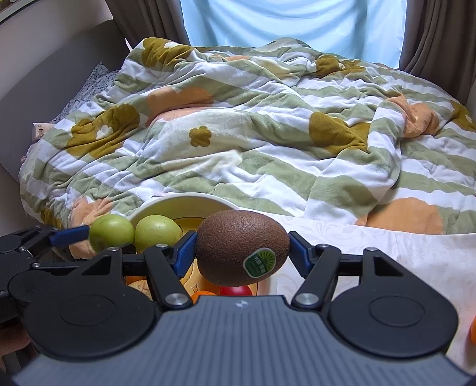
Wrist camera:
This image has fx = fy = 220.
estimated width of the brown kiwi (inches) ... 2.1
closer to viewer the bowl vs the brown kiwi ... brown kiwi
